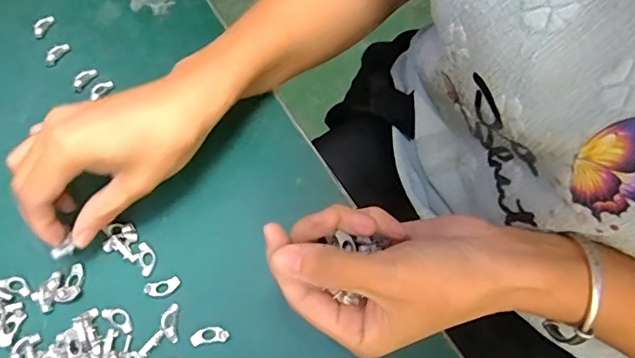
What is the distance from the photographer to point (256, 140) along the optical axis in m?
0.342

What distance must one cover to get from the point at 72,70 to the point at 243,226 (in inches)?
7.09

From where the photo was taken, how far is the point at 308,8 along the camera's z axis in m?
0.341

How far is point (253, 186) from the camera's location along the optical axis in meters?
0.332

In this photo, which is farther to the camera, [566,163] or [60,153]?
[60,153]

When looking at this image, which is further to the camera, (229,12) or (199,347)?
(229,12)

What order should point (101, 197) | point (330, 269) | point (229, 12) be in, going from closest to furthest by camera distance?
point (330, 269) → point (101, 197) → point (229, 12)

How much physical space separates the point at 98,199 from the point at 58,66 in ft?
0.484

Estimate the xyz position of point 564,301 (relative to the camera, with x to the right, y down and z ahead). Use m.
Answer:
(0.120, 0.059, 0.237)

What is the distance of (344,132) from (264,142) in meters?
0.161

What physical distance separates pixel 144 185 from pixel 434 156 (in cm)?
21.5

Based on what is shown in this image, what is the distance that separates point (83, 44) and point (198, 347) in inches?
9.68

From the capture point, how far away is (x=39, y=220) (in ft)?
0.910

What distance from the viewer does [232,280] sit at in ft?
0.995

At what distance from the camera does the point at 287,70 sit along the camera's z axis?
343 mm

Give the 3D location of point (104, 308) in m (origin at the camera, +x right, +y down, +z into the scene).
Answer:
(-0.127, 0.077, 0.298)

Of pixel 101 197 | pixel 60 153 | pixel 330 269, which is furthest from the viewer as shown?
pixel 101 197

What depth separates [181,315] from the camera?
294 millimetres

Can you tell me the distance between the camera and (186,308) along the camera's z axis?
296mm

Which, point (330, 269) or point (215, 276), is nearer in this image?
point (330, 269)

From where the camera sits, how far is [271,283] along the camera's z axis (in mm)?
303

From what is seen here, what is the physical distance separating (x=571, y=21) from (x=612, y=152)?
60 millimetres

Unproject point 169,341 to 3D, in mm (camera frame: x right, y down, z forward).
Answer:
(-86, 94, 288)
